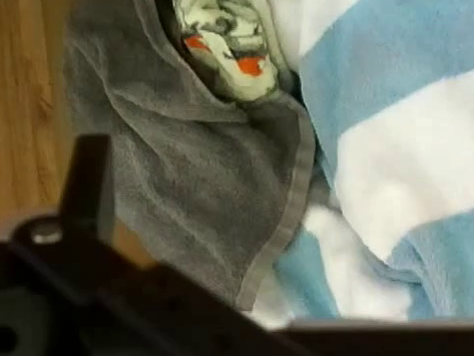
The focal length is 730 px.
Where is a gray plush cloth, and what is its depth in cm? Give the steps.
Location: (212, 155)
Endpoints: (73, 9), (285, 245)
Size in the image = sqrt((285 - 73)**2 + (245 - 9)**2) = 317 px
Real size ~ 32.2 cm
Distance from the camera = focal length * real size / size in the image = 730 * 32.2 / 317 = 74.2 cm
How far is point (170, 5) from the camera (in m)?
0.709
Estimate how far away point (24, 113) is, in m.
1.449
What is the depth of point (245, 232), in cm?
69.4
